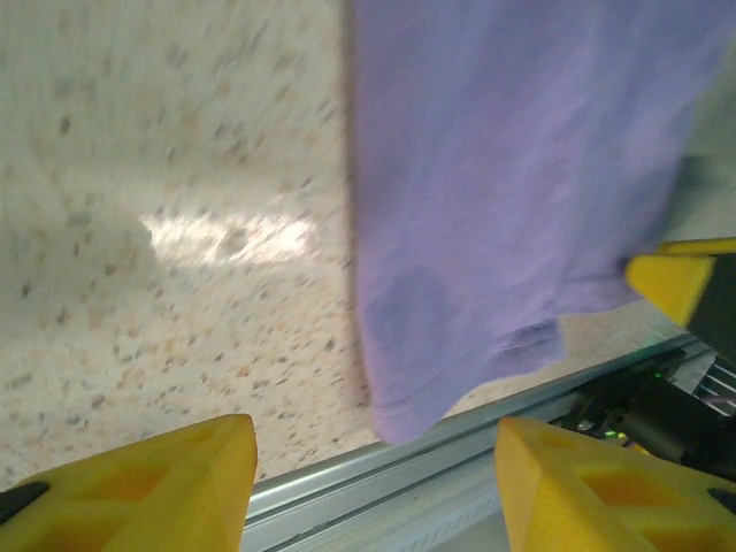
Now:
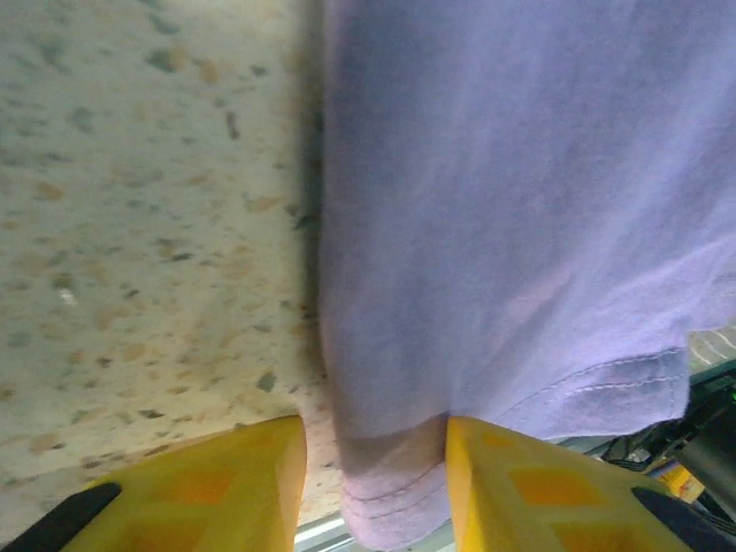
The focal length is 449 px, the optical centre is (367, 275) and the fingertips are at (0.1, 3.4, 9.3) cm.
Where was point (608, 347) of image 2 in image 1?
[510, 321]
